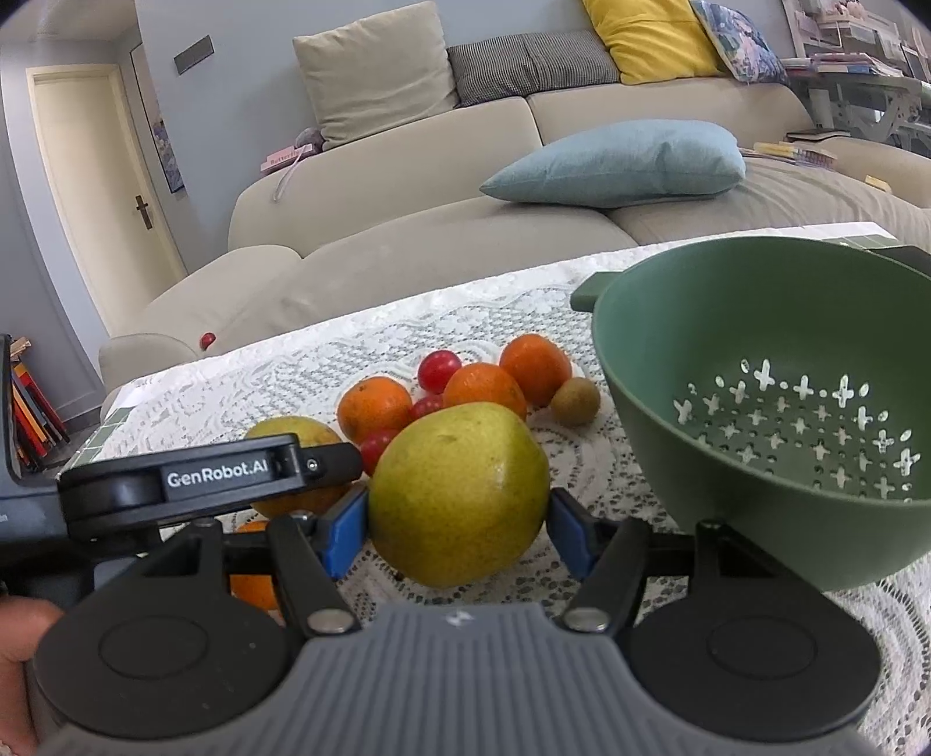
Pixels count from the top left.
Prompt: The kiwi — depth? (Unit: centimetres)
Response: 23.1 cm.

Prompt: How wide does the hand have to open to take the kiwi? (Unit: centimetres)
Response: 2.5 cm.

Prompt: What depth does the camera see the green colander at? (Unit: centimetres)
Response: 19.4 cm.

